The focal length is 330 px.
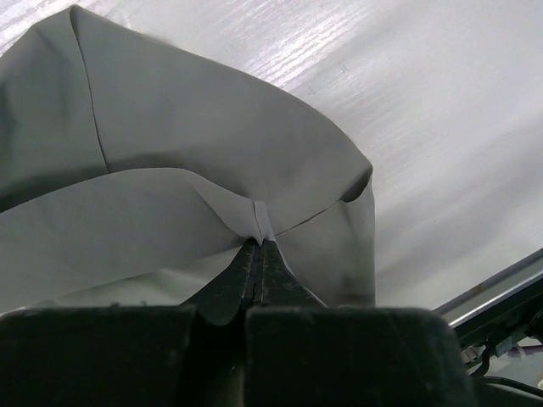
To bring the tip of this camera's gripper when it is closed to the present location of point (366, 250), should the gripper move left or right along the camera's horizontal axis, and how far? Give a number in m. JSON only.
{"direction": "right", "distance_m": 0.059}

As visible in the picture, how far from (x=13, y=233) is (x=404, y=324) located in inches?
6.52

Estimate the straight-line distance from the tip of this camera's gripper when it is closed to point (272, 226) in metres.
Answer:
0.021

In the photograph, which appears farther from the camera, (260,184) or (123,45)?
(260,184)

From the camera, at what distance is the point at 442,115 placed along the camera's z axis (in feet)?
0.540

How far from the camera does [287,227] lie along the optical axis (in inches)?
6.74

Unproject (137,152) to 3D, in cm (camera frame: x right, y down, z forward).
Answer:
(-5.7, -2.3, 13.8)

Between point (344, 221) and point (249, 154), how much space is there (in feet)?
0.210

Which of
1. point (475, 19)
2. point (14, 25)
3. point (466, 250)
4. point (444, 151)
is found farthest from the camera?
point (466, 250)

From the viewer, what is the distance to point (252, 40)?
0.401 feet

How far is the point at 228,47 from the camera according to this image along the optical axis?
0.399 ft

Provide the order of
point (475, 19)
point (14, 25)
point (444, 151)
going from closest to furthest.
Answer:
1. point (14, 25)
2. point (475, 19)
3. point (444, 151)

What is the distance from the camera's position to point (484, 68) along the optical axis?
156 mm

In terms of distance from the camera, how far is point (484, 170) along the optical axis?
0.637 feet

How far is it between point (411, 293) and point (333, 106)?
0.165 metres

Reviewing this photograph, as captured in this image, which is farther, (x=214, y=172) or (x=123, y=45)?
(x=214, y=172)

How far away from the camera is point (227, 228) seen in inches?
6.50

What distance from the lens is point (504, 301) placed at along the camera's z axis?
0.282 meters

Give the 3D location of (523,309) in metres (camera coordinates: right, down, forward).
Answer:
(0.222, 0.090, 0.292)

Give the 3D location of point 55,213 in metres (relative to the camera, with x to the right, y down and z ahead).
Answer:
(-0.095, 0.002, 0.142)

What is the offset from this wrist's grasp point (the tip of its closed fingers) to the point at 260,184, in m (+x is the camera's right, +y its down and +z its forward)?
(-0.001, -0.028, 0.008)

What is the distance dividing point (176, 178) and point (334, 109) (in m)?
0.076

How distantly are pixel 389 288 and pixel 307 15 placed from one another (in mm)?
183

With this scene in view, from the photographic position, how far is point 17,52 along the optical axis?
108 mm

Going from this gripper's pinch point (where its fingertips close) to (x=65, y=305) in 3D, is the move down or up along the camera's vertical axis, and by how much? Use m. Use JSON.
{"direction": "down", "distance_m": 0.034}

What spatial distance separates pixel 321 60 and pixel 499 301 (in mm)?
268

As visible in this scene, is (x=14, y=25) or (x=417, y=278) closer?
(x=14, y=25)
